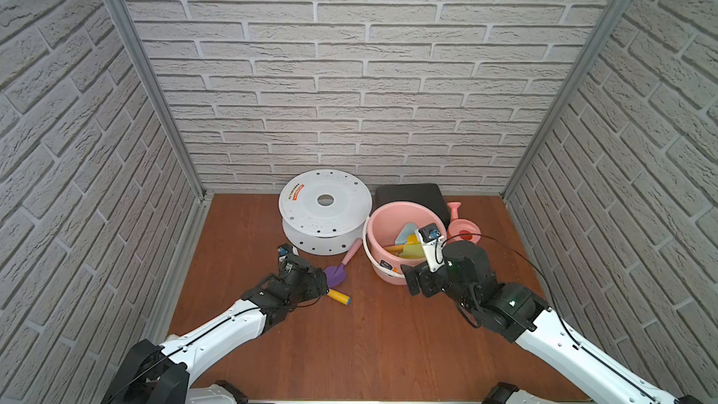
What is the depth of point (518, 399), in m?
0.637
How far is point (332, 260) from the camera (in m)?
1.043
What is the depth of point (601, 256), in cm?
82.2
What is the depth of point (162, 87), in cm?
94.4
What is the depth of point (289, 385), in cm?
80.9
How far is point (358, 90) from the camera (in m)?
0.954
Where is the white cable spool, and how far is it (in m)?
(322, 212), 1.046 m
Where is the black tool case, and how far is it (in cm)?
(433, 190), 117.7 cm
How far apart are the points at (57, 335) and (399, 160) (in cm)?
102.9
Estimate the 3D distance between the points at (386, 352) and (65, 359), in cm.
71.6
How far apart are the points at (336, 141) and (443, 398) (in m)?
0.816
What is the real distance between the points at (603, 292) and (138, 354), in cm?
101.2
